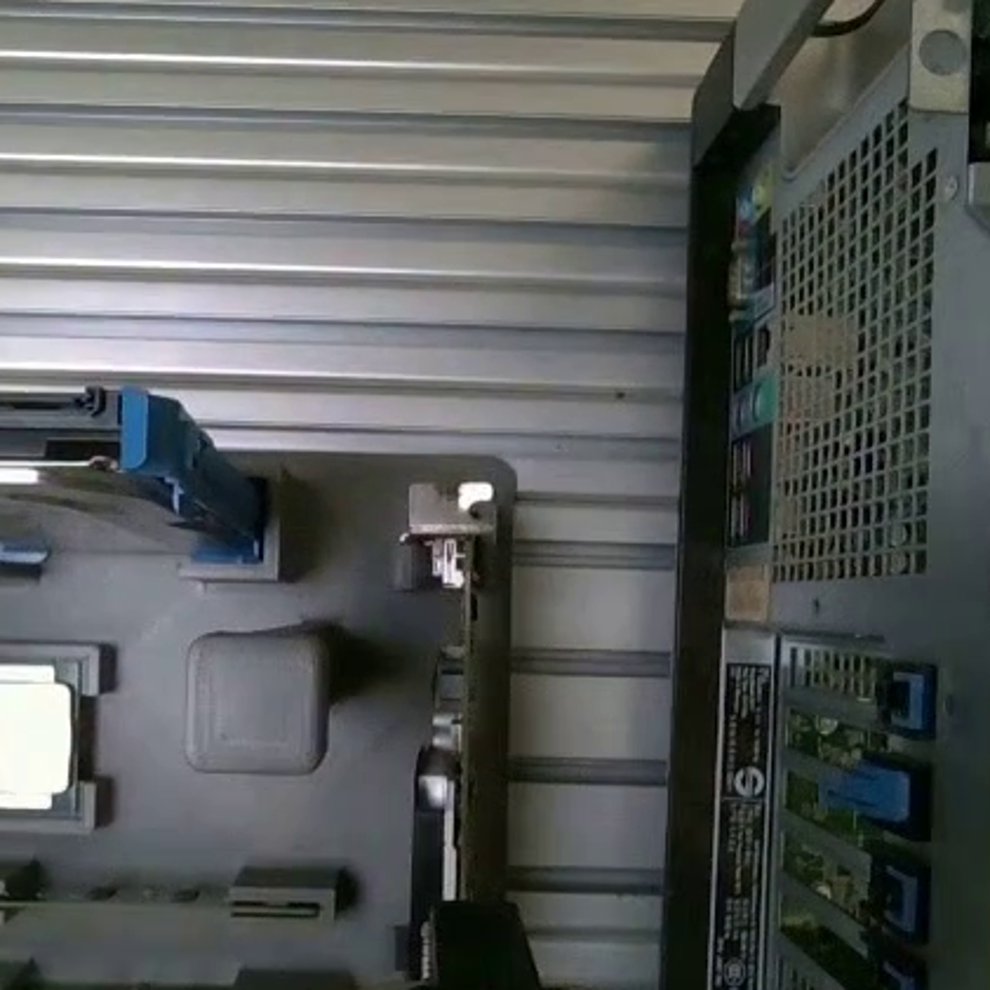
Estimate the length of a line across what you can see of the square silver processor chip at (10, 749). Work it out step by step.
Physical size ≈ 4.4 cm
Edges: (10, 680), (10, 807)
Size in pixels = 807 − 680 = 127 px
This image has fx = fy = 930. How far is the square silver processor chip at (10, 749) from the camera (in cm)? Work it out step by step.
Distance from the camera = focal length × physical size ÷ size in pixels = 930 × 4.4 ÷ 127 = 32.2 cm
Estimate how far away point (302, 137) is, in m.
0.345
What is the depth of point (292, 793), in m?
0.328
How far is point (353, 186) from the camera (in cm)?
34.3
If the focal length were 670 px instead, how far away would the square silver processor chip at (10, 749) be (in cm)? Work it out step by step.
Distance from the camera = focal length × physical size ÷ size in pixels = 670 × 4.4 ÷ 127 = 23.2 cm
